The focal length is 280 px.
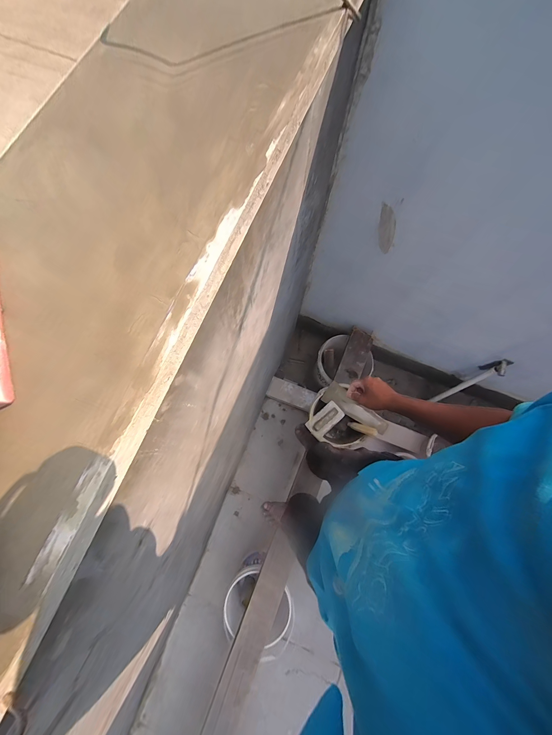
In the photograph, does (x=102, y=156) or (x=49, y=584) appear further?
(x=102, y=156)

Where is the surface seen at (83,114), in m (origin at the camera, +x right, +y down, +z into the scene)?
(-0.192, -0.251, 0.275)

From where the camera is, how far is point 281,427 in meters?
1.649

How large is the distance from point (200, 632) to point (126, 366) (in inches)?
70.35

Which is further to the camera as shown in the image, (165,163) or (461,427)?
(461,427)

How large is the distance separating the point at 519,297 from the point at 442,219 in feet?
1.665

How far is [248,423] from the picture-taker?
162.4cm

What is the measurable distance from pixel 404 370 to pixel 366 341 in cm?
50.9

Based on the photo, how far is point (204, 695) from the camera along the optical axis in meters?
1.284

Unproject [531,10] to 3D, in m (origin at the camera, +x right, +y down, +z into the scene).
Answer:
(0.254, -0.356, 0.276)

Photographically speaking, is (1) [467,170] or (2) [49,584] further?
(1) [467,170]

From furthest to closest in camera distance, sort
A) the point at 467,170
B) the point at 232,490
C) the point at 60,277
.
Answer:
the point at 232,490 > the point at 467,170 > the point at 60,277

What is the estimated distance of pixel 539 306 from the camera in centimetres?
104.0

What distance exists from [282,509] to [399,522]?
3.476ft

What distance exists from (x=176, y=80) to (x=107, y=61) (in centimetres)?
7.1

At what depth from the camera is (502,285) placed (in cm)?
101.0

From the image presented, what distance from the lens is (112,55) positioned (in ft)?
0.959

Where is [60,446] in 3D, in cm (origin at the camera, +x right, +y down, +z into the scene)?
(-15.7, 5.8, 20.2)

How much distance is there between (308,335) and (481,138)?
1.200 m

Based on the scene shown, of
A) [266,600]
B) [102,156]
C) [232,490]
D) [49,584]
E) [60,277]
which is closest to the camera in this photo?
[49,584]

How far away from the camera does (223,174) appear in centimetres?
26.3

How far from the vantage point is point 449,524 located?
211 mm

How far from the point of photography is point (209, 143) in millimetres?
274
